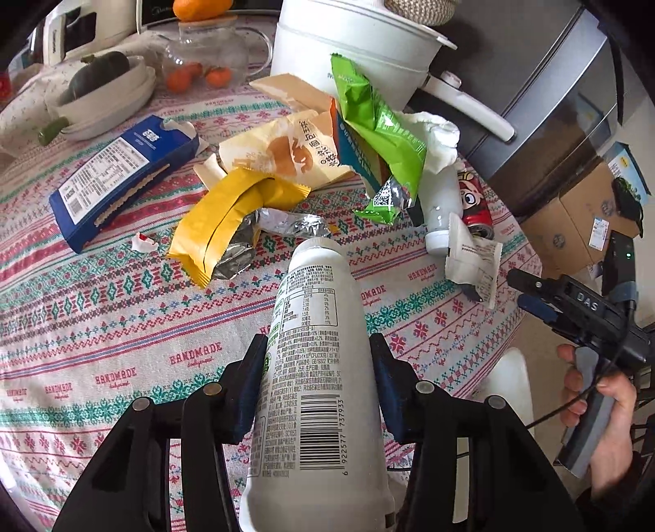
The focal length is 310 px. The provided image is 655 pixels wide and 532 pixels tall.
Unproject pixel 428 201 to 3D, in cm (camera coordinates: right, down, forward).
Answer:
(10.6, -7.5, 22.8)

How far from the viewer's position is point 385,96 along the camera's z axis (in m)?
0.255

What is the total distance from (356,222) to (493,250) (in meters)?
0.167

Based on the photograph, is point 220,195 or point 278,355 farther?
point 220,195

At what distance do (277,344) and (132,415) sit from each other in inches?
2.30

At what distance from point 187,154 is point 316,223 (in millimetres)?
158

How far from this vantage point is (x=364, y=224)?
244 mm

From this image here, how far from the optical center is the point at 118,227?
0.176 metres

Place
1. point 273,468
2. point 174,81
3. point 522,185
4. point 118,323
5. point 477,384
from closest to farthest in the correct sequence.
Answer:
point 273,468 < point 118,323 < point 477,384 < point 174,81 < point 522,185

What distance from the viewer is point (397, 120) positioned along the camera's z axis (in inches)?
6.24

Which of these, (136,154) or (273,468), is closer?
(273,468)

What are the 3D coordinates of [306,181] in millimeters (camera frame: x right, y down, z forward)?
(-13, -93, 238)

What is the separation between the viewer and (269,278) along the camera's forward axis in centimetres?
19.9

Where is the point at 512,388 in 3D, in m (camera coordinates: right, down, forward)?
(0.325, 0.190, 0.309)

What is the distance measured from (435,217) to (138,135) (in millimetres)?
324

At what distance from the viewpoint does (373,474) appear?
0.176ft

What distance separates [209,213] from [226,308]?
0.071 m

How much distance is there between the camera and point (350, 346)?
0.287ft

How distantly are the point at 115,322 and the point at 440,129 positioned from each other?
1.067 feet

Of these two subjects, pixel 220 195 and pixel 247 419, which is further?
pixel 220 195

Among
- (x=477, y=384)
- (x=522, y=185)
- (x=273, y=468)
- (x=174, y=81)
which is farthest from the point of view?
(x=522, y=185)

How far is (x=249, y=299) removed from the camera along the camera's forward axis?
188mm

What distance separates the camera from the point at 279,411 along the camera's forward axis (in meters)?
0.069
